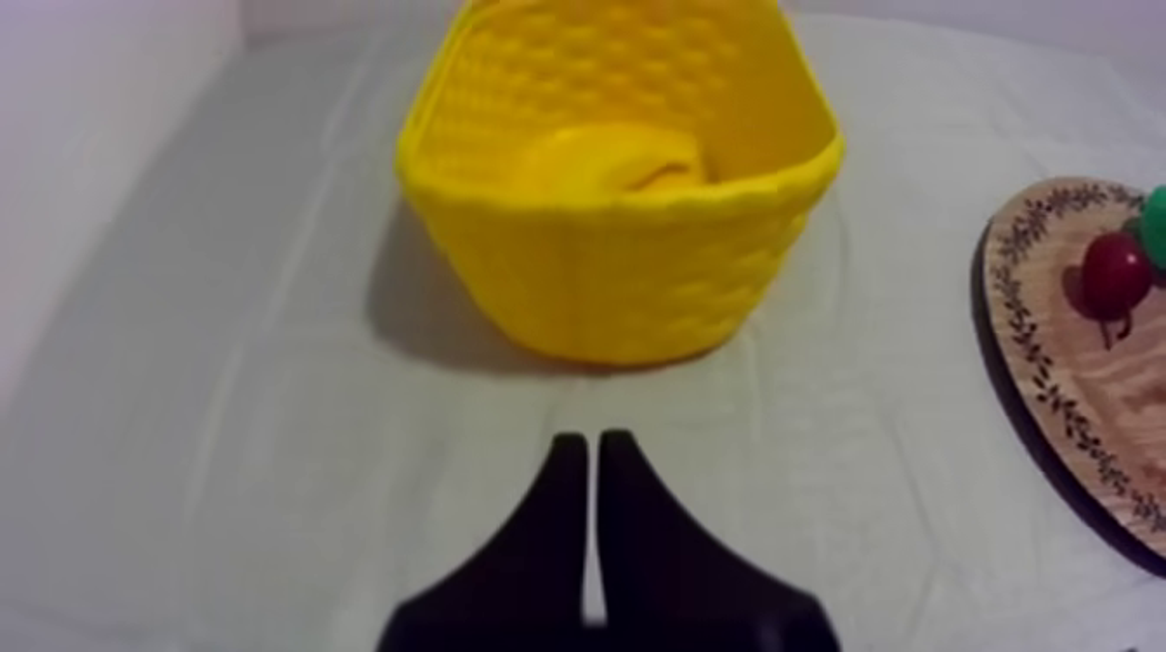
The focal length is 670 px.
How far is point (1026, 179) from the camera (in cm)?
42.3
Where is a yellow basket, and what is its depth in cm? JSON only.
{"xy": [622, 143], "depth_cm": 45.0}
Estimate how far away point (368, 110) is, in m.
0.547
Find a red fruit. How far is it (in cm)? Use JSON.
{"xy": [1114, 267], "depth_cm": 31.2}
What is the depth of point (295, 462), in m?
0.318
